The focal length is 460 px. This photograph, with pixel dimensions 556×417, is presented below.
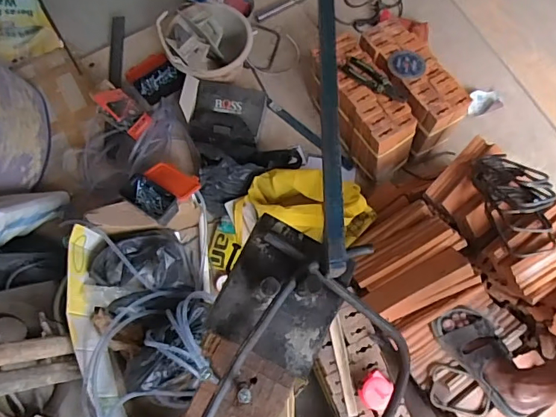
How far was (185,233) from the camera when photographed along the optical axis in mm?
1315

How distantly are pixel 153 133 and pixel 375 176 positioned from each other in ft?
2.164

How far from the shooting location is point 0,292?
109.9 centimetres

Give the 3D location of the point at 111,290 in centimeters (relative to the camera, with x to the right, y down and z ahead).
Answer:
(-38.6, 19.0, 107.4)

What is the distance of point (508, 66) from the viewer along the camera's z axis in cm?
149.8

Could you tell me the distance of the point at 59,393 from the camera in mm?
1081

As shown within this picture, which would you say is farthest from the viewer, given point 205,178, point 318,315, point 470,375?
point 205,178

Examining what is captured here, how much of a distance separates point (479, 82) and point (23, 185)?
139.6 centimetres

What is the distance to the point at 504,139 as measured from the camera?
4.618ft

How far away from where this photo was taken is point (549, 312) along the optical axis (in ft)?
3.178

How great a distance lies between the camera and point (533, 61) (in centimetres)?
151.1

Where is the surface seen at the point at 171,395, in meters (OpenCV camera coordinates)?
(-0.250, 0.437, 1.088)

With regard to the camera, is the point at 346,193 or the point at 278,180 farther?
the point at 278,180

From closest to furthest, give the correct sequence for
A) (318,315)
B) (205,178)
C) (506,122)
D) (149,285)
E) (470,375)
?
(318,315) → (470,375) → (149,285) → (205,178) → (506,122)

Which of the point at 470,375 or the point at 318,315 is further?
the point at 470,375

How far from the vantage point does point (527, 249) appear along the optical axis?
974 mm

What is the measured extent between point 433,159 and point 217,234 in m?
0.682

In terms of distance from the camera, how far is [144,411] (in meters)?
1.114

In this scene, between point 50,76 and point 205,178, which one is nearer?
point 205,178

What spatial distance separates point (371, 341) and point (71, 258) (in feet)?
2.288

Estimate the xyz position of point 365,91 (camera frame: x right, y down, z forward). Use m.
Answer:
(0.230, -0.306, 1.213)

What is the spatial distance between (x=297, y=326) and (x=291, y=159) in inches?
39.23

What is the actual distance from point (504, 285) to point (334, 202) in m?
0.913
